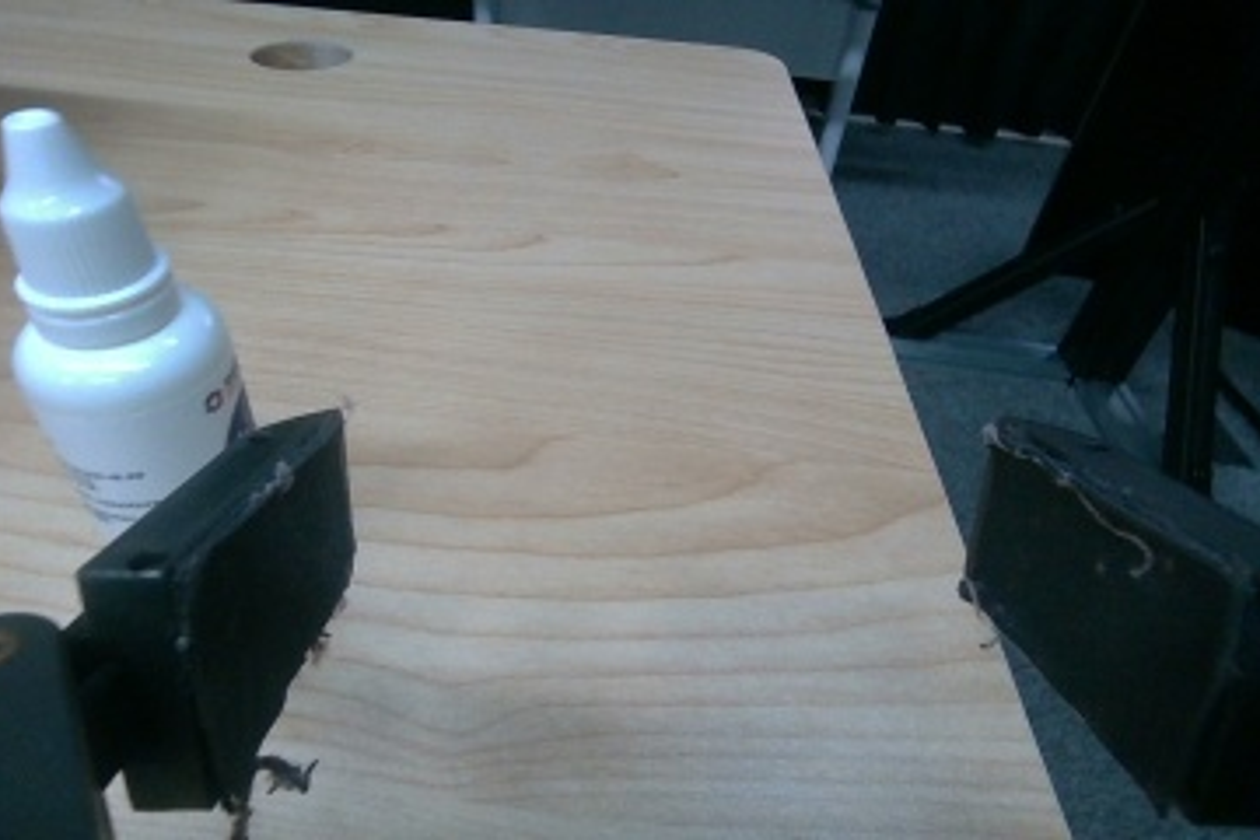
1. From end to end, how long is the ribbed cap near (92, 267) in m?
0.027
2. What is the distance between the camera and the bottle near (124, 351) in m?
0.113
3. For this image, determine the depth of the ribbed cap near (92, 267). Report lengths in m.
0.105
